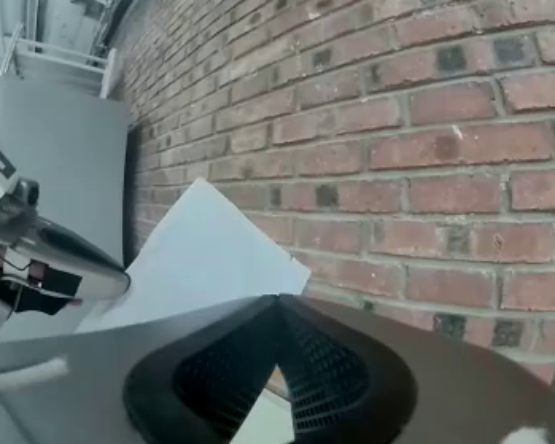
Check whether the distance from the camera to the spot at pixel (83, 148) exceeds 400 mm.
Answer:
Yes.
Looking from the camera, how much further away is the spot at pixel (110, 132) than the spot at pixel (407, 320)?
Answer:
~438 mm.
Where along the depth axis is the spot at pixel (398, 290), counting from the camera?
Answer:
~308 mm.
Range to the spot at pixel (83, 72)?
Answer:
~1012 mm.
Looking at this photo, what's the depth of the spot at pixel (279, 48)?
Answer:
~401 mm.
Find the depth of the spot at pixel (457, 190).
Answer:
~251 mm.
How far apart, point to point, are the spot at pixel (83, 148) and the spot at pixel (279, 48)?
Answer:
~731 mm.
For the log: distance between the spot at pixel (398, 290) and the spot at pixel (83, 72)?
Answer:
~1755 mm.
